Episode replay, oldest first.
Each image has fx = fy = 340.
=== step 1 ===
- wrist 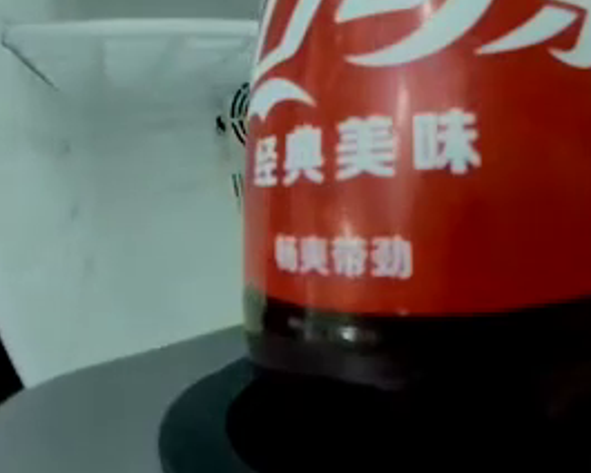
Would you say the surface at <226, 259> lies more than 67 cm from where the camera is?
No.
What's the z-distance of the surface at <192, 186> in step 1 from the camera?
32.8 cm.
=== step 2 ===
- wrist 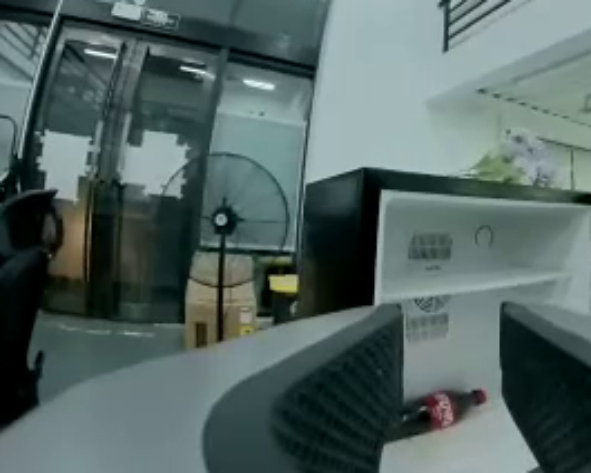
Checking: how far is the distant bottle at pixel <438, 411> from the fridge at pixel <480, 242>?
32.6 cm.
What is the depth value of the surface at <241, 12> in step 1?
29.6 cm.
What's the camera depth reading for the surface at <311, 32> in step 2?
323.4 cm.
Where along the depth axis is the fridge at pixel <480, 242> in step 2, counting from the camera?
60.2 cm.
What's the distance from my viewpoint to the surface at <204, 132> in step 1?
32.1 cm.
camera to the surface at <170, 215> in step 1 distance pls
32.5 cm.
